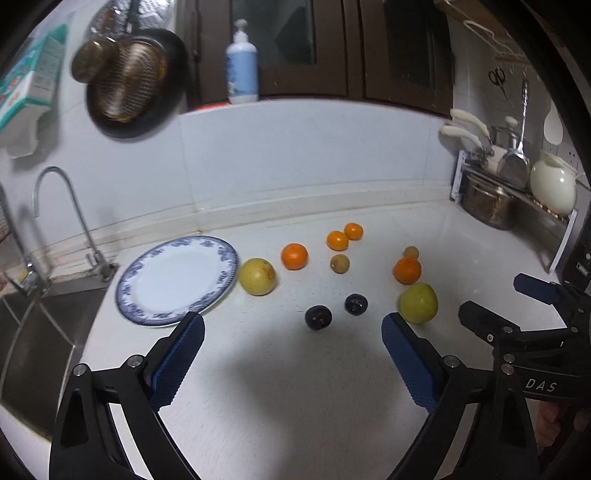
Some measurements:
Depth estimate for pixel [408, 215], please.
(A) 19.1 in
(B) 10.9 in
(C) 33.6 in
A

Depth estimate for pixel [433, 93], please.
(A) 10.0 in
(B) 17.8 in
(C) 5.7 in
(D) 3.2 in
B

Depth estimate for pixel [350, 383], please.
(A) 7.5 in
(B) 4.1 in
A

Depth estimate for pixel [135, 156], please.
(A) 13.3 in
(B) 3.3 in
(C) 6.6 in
A

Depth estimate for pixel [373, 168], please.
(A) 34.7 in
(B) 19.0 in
B

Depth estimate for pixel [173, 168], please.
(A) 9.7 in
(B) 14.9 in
B

